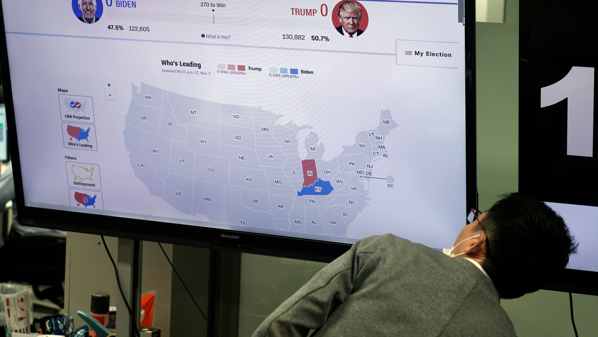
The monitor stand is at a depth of 2.27 metres.
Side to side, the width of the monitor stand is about 0.07 metres.
